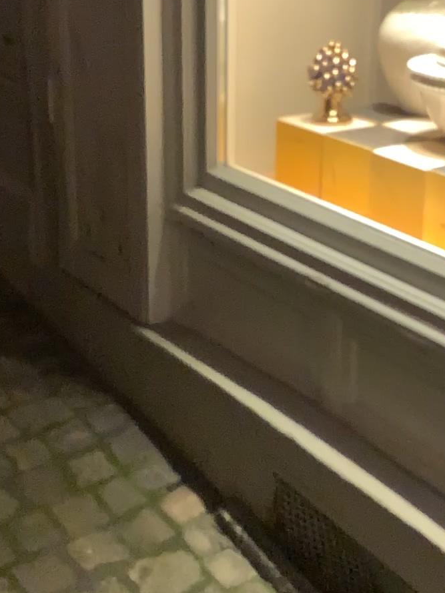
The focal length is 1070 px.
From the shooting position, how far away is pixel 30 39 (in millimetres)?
2456

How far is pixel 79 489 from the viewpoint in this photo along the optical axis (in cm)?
207

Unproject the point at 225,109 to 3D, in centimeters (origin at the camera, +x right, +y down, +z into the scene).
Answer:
(0, -38, 215)

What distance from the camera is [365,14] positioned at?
7.53ft

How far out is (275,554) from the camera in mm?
1912

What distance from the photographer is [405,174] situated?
5.80ft

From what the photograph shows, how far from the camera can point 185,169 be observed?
6.92 feet

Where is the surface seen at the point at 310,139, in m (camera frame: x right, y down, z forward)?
(0.16, -0.29, 1.99)

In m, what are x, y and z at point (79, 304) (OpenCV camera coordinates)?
(-0.32, 0.02, 2.46)

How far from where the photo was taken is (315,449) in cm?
176

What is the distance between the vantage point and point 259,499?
77.4 inches

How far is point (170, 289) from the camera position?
2.21 m
